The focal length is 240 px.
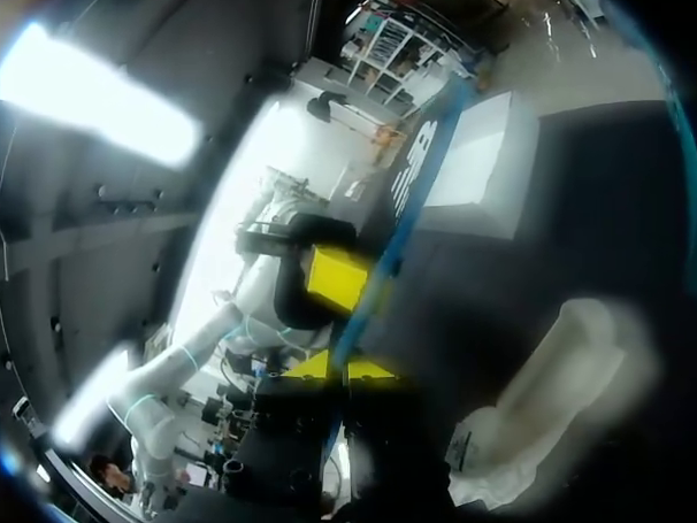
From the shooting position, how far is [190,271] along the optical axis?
148.83 inches

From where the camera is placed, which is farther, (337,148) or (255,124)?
(337,148)

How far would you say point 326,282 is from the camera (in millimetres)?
126

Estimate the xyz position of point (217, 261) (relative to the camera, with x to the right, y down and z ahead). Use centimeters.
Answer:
(-233.1, -0.5, 391.2)

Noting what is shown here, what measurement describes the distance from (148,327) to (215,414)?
2165 millimetres

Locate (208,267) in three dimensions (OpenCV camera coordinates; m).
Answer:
(-2.515, 0.099, 3.873)

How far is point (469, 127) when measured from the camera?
414 mm

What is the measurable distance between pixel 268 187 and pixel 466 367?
151.4cm

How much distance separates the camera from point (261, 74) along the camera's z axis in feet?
11.553

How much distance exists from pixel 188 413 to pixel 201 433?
2.371 feet

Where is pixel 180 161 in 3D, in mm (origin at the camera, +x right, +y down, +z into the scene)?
(-2677, -1616, 2961)

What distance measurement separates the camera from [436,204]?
1.390ft

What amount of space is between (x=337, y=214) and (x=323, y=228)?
1786 millimetres

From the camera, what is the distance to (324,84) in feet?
12.985

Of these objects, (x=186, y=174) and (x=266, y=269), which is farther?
(x=186, y=174)

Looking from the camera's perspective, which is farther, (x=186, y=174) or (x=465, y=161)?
(x=186, y=174)

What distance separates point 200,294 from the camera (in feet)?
12.749

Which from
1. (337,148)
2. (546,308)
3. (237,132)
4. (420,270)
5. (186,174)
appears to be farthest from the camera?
(337,148)

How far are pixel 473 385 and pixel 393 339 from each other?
25.6 centimetres

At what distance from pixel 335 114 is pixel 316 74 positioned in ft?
3.423

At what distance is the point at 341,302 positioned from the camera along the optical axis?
11.9cm

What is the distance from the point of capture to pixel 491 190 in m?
0.311

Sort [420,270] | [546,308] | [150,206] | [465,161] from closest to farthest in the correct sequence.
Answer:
[546,308]
[465,161]
[420,270]
[150,206]
